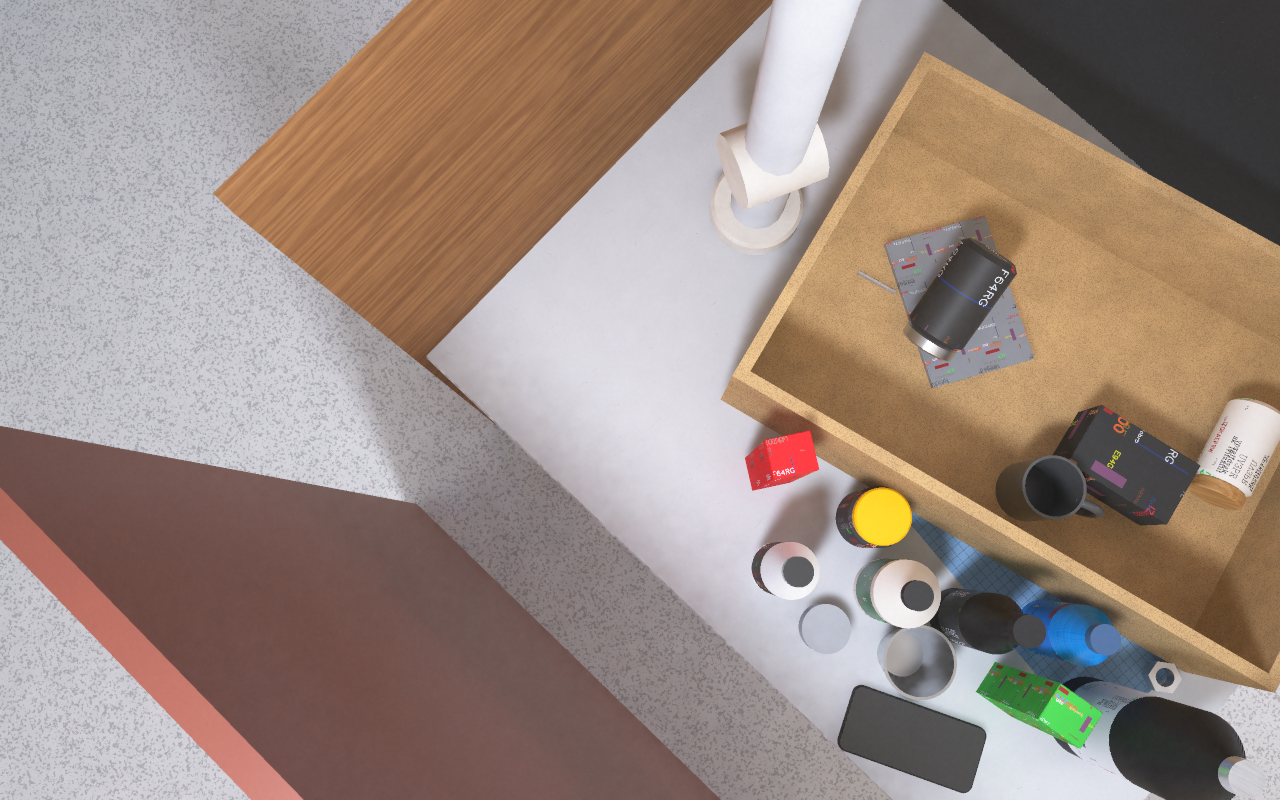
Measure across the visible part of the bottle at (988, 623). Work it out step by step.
Real size ≈ 5.7 cm
Endpoints: (980, 650), (998, 594)
Size in the image = √((998 - 980)² + (650 - 594)²) = 59 px
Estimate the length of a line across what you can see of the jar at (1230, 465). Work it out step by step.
Real size ≈ 12.4 cm
Endpoints: (1211, 503), (1263, 402)
Size in the image = √((1263 - 1211)² + (503 - 402)²) = 114 px
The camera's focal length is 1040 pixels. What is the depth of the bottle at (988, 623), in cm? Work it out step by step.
Distance from the camera = focal length × real size / size in the image = 1040 × 5.7 / 59 = 100.5 cm
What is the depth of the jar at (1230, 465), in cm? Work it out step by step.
Distance from the camera = focal length × real size / size in the image = 1040 × 12.4 / 114 = 113.1 cm
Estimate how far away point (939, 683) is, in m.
1.096
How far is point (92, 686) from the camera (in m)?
1.857
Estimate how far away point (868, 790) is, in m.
1.823
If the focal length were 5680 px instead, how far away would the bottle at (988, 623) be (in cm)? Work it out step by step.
Distance from the camera = focal length × real size / size in the image = 5680 × 5.7 / 59 = 548.7 cm
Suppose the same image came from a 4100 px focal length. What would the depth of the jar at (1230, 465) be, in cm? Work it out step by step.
Distance from the camera = focal length × real size / size in the image = 4100 × 12.4 / 114 = 446.0 cm
